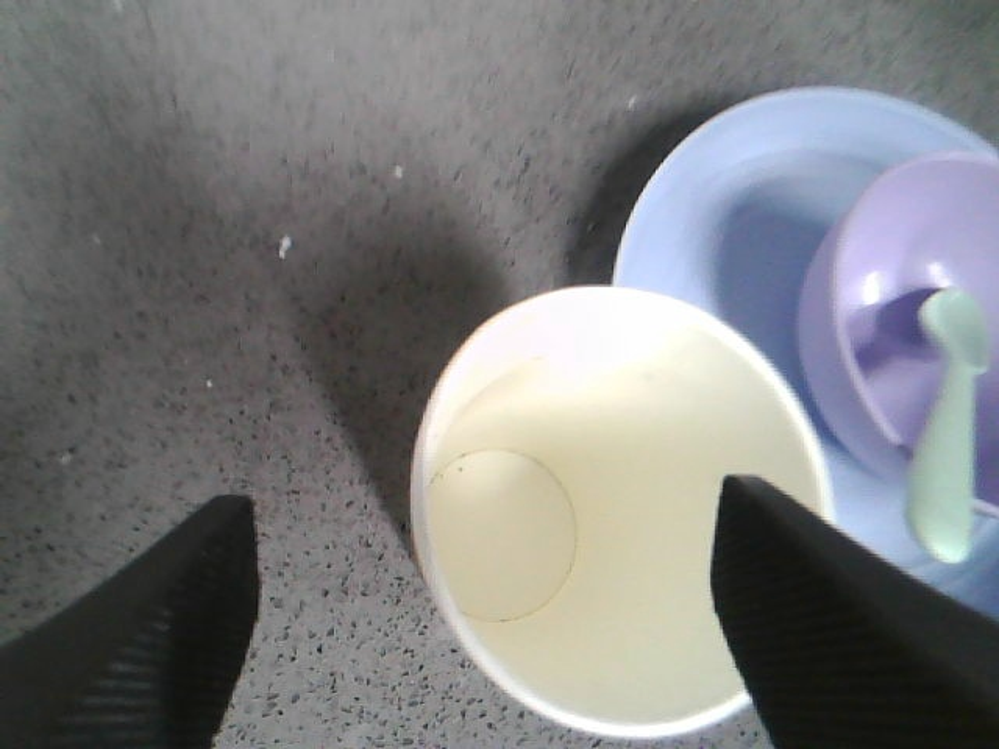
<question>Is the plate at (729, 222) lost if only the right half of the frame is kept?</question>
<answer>No.</answer>
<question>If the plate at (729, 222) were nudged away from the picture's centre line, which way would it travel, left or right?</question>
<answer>Right.</answer>
